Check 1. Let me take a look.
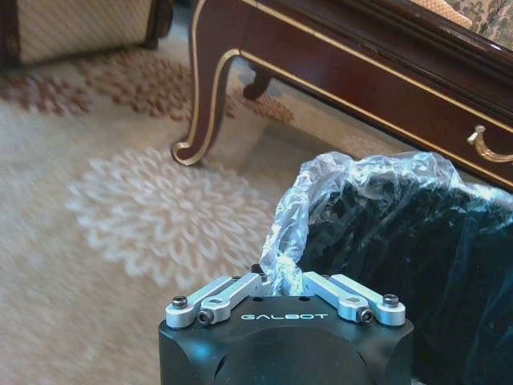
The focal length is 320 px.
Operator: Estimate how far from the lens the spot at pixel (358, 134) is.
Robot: 64.6 in
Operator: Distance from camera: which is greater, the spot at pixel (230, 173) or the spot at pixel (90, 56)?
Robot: the spot at pixel (90, 56)
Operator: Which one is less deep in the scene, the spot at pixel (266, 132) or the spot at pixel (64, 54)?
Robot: the spot at pixel (64, 54)
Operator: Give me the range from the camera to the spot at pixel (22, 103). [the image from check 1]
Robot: 30.0 in
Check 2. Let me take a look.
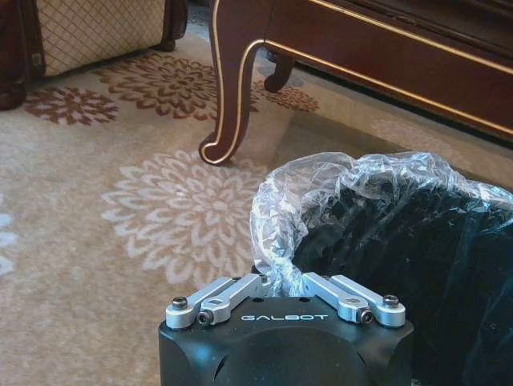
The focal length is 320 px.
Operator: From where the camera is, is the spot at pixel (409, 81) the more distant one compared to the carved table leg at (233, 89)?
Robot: no
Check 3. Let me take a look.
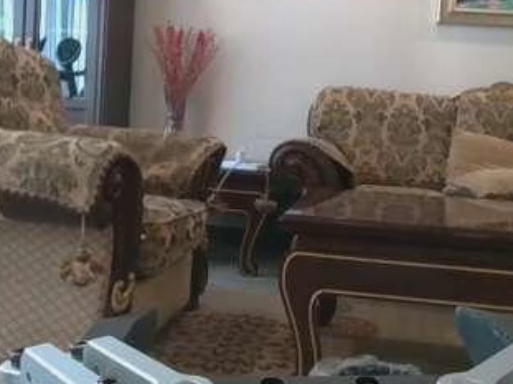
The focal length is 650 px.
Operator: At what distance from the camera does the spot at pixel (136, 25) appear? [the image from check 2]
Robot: 43.1 in
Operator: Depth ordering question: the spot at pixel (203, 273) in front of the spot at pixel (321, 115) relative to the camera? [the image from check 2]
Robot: yes
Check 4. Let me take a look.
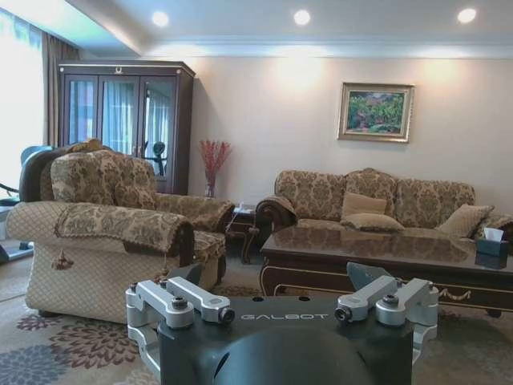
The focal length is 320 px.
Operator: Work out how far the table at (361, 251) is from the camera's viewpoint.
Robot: 69.8 in
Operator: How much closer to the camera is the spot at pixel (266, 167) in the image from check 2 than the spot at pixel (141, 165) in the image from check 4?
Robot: 60.2 in
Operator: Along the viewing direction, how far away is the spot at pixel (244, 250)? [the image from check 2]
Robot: 23.8 in
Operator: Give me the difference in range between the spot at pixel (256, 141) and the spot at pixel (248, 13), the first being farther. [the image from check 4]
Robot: 24.0 in
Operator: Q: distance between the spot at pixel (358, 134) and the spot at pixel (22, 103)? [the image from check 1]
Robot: 55.5 in
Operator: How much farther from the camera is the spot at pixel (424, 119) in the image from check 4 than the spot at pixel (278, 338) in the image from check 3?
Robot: 50.4 in
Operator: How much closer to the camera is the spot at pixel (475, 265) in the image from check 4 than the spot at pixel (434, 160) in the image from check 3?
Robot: 69.8 in
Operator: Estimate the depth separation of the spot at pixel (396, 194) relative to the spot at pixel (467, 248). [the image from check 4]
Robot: 52.2 in
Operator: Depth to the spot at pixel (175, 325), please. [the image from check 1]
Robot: 5.2 in
